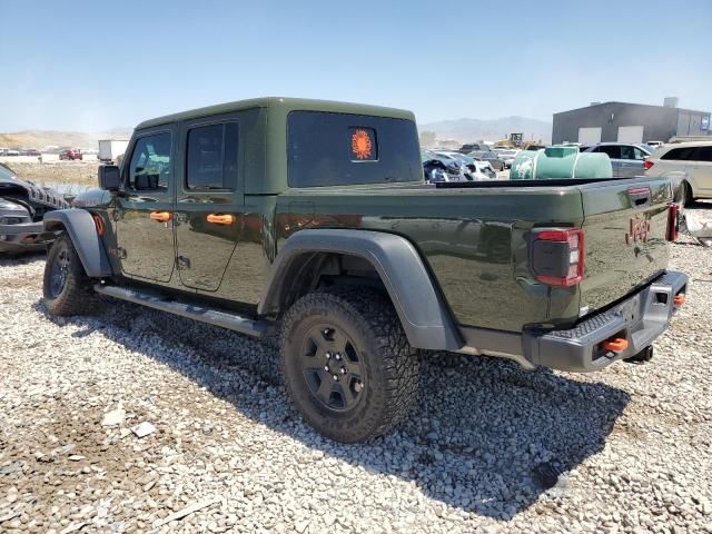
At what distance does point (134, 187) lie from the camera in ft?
14.7

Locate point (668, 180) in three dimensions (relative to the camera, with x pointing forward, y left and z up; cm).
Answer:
(317, -181, 50)

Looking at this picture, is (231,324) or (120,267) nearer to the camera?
(231,324)

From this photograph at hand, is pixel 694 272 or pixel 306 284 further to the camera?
pixel 694 272

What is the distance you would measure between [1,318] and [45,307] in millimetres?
408

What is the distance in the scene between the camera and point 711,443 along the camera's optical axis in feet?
9.66

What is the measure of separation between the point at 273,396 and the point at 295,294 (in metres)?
0.78

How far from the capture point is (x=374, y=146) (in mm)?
3904

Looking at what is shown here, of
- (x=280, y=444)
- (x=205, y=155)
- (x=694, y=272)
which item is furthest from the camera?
(x=694, y=272)

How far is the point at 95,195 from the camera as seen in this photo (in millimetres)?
5012

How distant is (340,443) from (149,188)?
2526mm

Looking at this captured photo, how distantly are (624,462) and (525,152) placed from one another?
479 centimetres

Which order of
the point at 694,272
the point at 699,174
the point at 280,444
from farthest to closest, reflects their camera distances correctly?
the point at 699,174 > the point at 694,272 > the point at 280,444

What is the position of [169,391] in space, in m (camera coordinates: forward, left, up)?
(3.70, 1.26, -0.84)

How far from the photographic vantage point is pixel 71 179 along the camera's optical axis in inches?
1241

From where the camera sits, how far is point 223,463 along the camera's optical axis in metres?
2.85

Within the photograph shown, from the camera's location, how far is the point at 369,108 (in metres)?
3.90

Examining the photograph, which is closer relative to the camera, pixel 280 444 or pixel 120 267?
pixel 280 444

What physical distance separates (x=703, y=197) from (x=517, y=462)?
40.8 ft

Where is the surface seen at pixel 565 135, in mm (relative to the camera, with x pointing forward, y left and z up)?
(54656, -21025, 13217)

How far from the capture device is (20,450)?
9.82 ft

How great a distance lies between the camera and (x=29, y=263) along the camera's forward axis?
8156mm

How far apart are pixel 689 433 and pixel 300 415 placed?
2.21 metres
